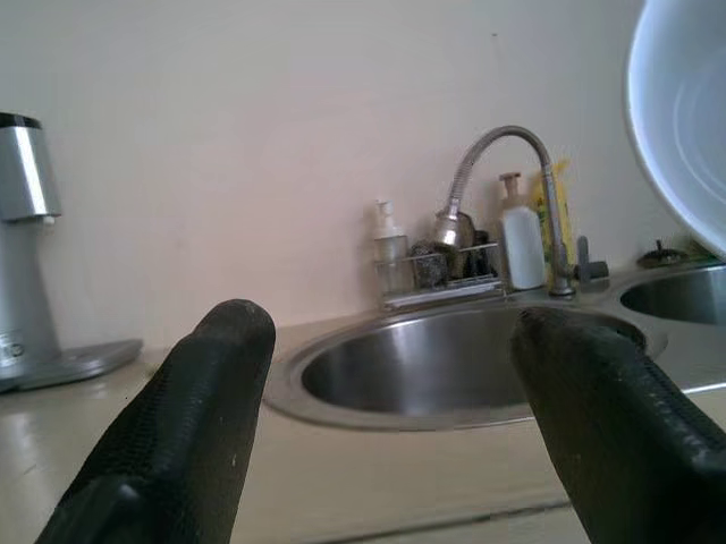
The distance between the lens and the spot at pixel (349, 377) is 61 centimetres.
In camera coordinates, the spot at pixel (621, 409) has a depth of 6 centimetres.
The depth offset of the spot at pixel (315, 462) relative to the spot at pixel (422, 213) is -50 centimetres.
